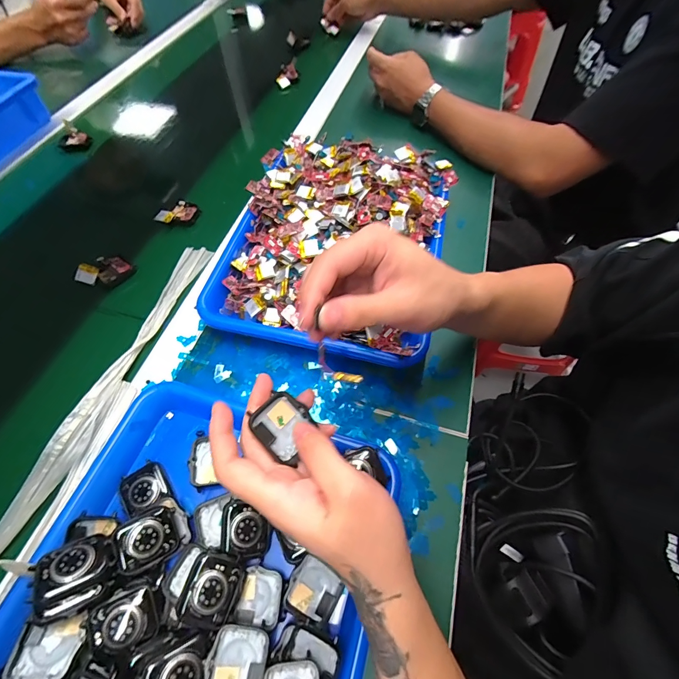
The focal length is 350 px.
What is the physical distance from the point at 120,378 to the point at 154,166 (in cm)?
193.3

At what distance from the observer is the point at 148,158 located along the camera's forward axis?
5.905 feet

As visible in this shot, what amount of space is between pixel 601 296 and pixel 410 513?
251mm

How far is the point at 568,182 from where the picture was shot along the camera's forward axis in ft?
1.577

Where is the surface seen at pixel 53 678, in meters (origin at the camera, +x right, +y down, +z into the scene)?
(-0.182, 0.215, 0.223)

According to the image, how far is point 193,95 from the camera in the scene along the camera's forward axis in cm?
143.5

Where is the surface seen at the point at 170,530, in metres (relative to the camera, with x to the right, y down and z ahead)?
(-0.134, 0.150, 0.276)

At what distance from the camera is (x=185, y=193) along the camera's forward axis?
1.914 m

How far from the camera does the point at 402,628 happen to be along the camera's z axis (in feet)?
0.623

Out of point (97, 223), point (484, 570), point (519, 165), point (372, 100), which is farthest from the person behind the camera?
point (97, 223)

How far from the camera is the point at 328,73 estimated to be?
94.0 centimetres

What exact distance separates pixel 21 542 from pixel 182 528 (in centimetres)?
12.9

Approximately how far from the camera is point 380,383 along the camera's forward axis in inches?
14.05

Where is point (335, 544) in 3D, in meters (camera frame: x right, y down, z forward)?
(-0.002, 0.112, 0.190)

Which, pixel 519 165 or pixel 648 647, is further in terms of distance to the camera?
pixel 519 165

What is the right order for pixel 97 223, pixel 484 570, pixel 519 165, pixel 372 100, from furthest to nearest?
pixel 97 223 → pixel 372 100 → pixel 519 165 → pixel 484 570

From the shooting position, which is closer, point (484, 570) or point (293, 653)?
point (293, 653)

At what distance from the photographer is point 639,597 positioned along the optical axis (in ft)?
0.786

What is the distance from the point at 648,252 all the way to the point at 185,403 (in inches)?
16.82

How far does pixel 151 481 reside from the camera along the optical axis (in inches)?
11.68

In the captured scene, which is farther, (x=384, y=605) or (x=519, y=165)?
(x=519, y=165)

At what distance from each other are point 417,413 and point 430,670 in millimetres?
190

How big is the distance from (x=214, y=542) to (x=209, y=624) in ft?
0.174
